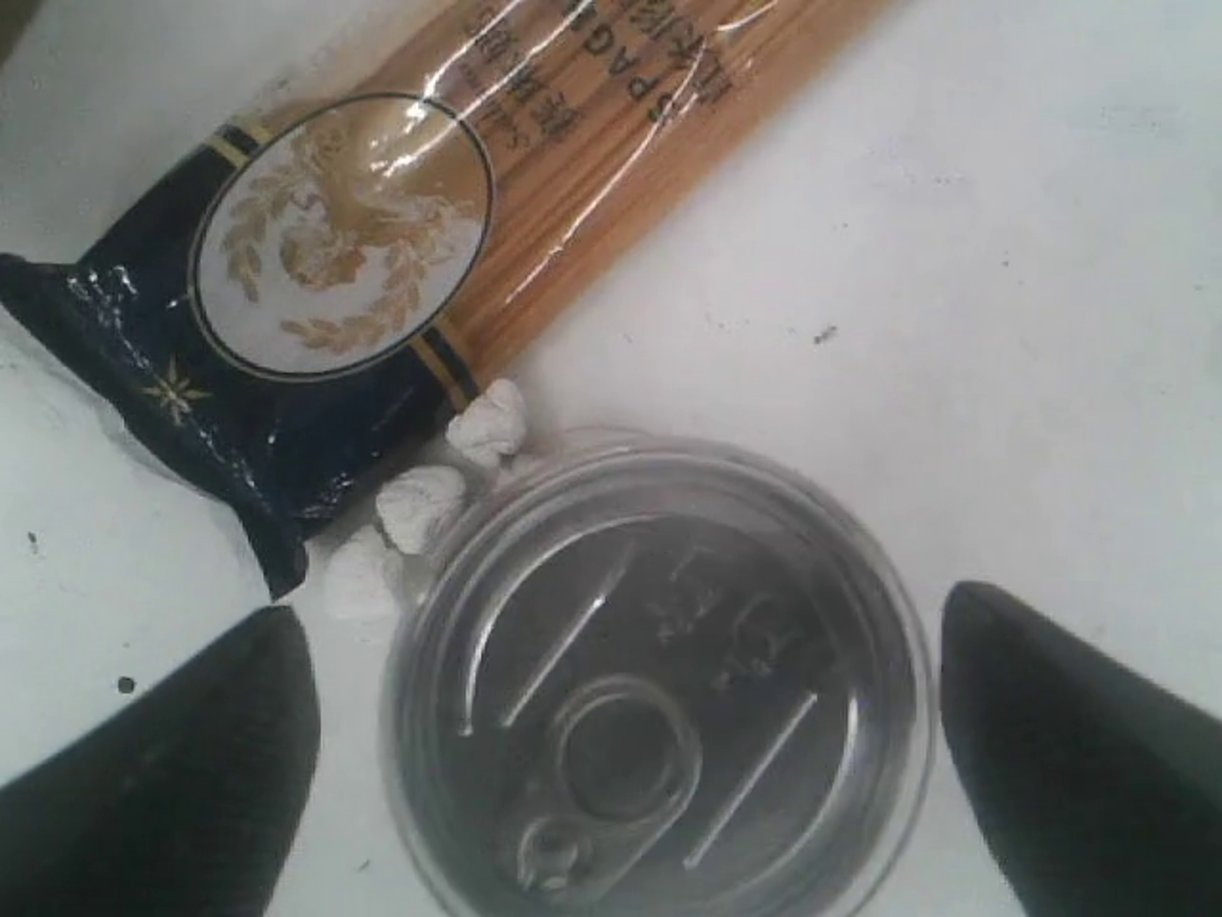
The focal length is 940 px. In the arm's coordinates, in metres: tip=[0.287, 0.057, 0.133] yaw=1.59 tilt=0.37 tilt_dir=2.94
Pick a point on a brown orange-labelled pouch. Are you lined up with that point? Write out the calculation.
Brown orange-labelled pouch: pixel (350, 258)
Where the gripper would land: (613, 663)
Error right in the image: about -0.052 m
Error up in the image: about 0.070 m
Image right, in the arm's axes = (cos(yaw), sin(yaw)) = (cos(1.59), sin(1.59)) = (-0.019, 1.000)
Image up, in the arm's axes = (-sin(yaw), cos(yaw)) = (-1.000, -0.019)
Move = error right * image right + error up * image up = -0.052 * (-0.019, 1.000) + 0.070 * (-1.000, -0.019) = (-0.069, -0.053) m
Goal = tip + move = (0.287, 0.057) + (-0.069, -0.053) = (0.218, 0.004) m
Distance to move = sqrt((-0.069)^2 + (-0.053)^2) = 0.087 m
Lined up (within 0.02 m)? 0.087 >= 0.02, so no
